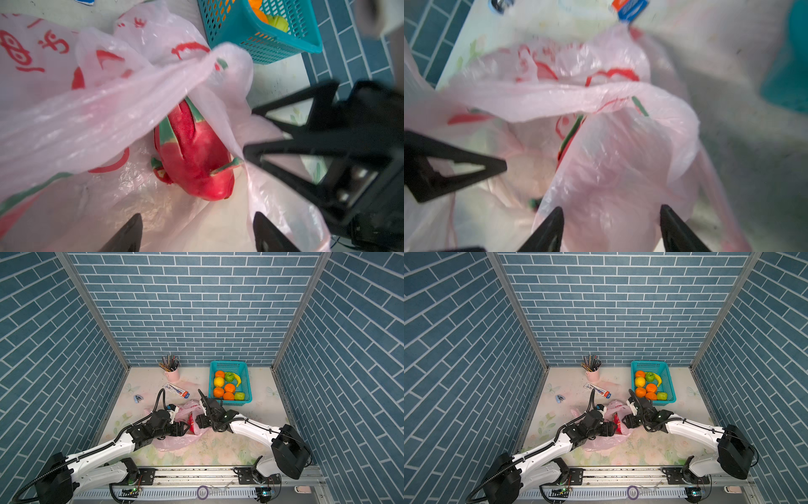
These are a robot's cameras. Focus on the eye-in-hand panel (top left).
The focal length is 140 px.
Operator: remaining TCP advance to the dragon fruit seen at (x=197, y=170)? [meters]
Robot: 0.045
